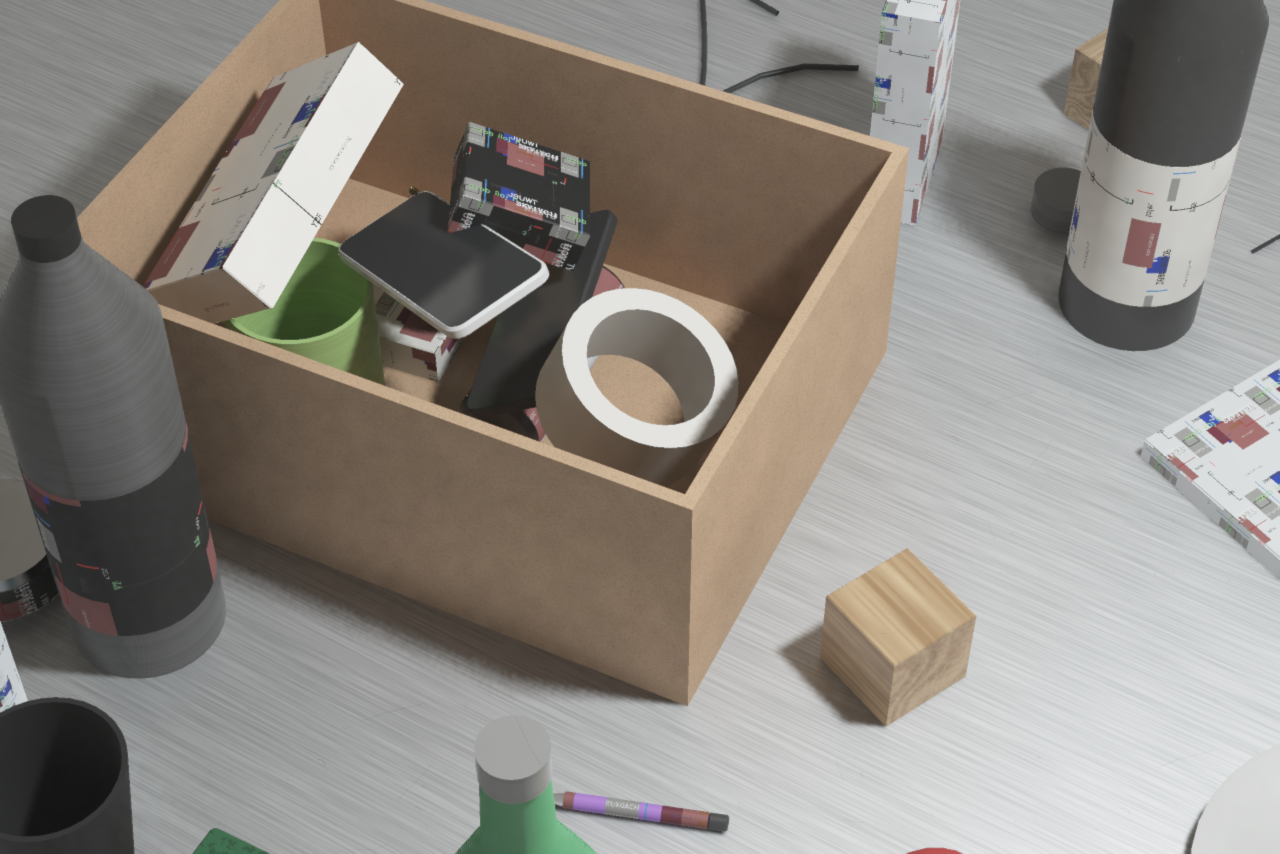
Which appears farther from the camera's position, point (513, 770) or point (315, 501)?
point (315, 501)

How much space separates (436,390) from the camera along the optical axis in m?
1.431

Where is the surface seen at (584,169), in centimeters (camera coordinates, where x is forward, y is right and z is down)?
(138.5, -3.3, -15.5)

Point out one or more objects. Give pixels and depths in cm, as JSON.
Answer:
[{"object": "pen", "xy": [642, 810], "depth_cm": 122.1}, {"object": "box", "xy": [274, 187], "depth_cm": 128.0}]

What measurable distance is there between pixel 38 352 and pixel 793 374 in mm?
399

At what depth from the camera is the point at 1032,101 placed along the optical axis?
1.617m

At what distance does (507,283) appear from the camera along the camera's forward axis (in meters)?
1.276

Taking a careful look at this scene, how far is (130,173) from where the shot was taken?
1.316 meters

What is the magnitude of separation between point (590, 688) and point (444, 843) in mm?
125

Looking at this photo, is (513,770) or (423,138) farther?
(423,138)

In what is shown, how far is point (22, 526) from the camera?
1.317 meters

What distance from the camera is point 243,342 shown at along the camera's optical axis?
122.7 cm

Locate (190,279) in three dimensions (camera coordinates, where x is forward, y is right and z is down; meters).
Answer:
(1.281, -0.250, -0.082)

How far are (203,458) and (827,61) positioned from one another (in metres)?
0.576

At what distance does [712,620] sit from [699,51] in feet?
1.778

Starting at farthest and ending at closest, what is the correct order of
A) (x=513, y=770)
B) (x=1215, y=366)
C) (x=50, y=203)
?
(x=1215, y=366) → (x=50, y=203) → (x=513, y=770)

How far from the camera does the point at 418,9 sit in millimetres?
1418

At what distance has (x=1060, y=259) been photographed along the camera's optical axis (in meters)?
1.512
